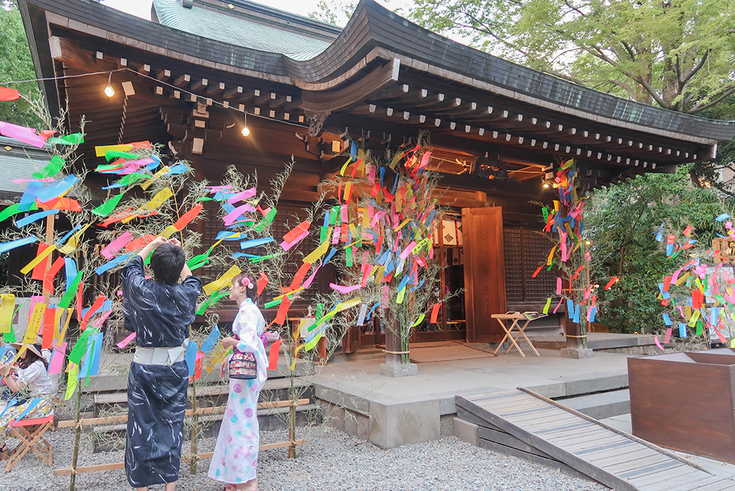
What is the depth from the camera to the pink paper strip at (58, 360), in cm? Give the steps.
Edges: (63, 342), (57, 374)
True size across the view ≈ 19.4 cm
Size in pixels = √((63 - 57)² + (374 - 342)²) = 33 px
Focal length ≈ 460 px
Distance from the camera = focal length · true size / size in pixels = 460 · 19.4 / 33 = 270.4 cm
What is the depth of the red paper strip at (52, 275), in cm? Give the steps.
Edges: (58, 256), (44, 293)
True size across the view ≈ 24.0 cm
Size in pixels = √((58 - 44)² + (293 - 256)²) = 40 px
Distance from the camera = focal length · true size / size in pixels = 460 · 24.0 / 40 = 276.0 cm
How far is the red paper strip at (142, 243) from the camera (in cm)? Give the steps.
Edges: (125, 248), (156, 236)
True size across the view ≈ 21.7 cm
Size in pixels = √((156 - 125)² + (248 - 236)²) = 33 px
Distance from the camera = focal length · true size / size in pixels = 460 · 21.7 / 33 = 302.5 cm
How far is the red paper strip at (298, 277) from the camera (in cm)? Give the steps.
Edges: (307, 262), (292, 289)
True size across the view ≈ 24.8 cm
Size in pixels = √((307 - 292)² + (289 - 262)²) = 31 px
Distance from the camera = focal length · true size / size in pixels = 460 · 24.8 / 31 = 368.0 cm
